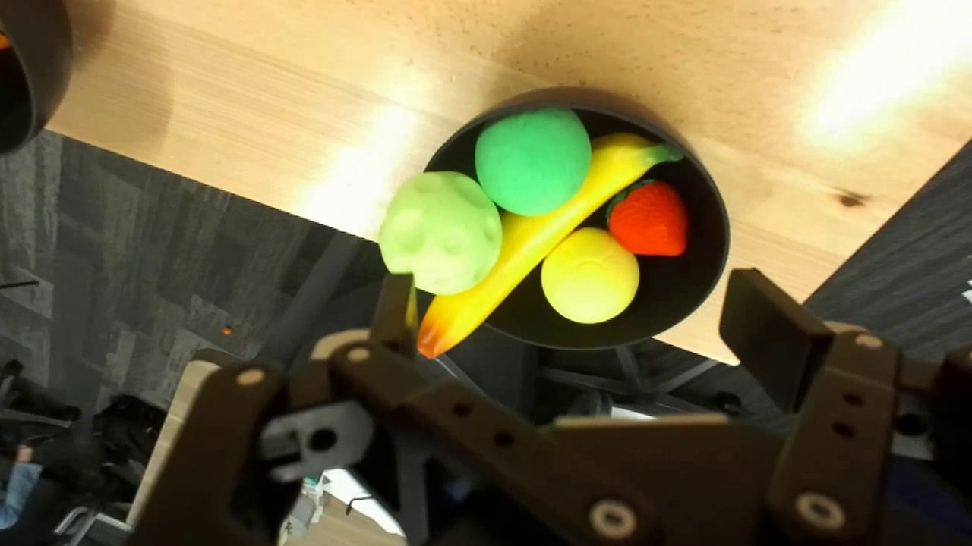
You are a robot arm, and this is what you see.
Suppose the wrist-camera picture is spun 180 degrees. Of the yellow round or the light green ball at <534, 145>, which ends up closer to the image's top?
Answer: the yellow round
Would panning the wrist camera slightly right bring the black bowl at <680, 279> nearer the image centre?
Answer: yes
